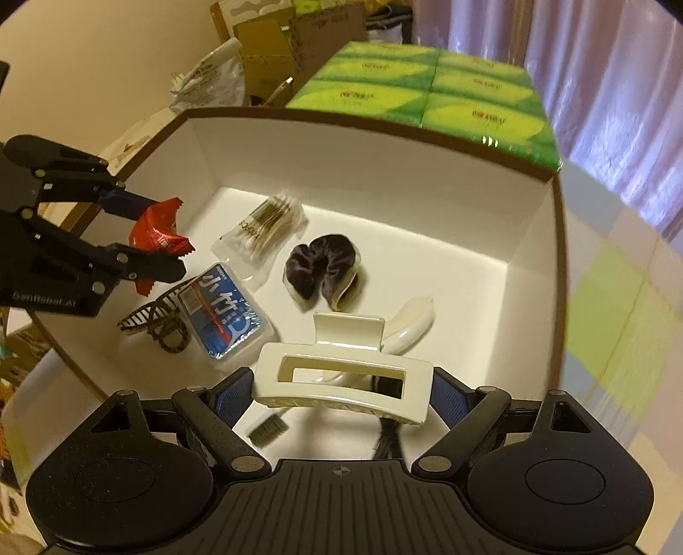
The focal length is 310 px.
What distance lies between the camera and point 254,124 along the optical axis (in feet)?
0.828

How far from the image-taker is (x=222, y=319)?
0.239m

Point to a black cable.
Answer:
(389, 440)

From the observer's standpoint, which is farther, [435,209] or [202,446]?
[435,209]

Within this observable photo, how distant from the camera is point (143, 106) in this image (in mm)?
1091

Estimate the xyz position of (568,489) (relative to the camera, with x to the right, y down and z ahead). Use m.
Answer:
(0.044, 0.037, 0.041)

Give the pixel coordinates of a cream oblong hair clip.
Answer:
(343, 356)

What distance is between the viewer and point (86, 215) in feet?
0.664

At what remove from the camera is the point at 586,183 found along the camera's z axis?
0.330 metres

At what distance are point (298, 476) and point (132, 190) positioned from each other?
29.6 centimetres

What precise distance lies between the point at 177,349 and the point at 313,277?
13.9 centimetres

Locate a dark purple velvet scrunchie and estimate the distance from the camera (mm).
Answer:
(320,267), 257 mm

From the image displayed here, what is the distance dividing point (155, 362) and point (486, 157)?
12.71 inches

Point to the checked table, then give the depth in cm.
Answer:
[615,299], 24.6 cm

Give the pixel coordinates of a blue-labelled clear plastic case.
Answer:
(224, 318)

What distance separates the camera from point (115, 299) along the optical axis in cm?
26.1

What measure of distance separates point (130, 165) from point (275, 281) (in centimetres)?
18.0

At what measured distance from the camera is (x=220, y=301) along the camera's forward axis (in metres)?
0.248

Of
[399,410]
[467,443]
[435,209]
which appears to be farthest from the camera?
[435,209]

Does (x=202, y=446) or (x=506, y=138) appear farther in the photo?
(x=506, y=138)

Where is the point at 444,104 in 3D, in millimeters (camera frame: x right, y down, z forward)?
(100, -185, 256)

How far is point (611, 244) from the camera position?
279 mm
